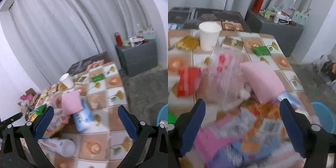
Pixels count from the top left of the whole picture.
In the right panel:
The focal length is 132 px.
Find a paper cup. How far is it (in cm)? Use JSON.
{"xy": [210, 37], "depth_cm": 39.2}
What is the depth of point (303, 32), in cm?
134.7
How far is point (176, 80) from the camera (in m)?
0.317
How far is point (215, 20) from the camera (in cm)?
76.3
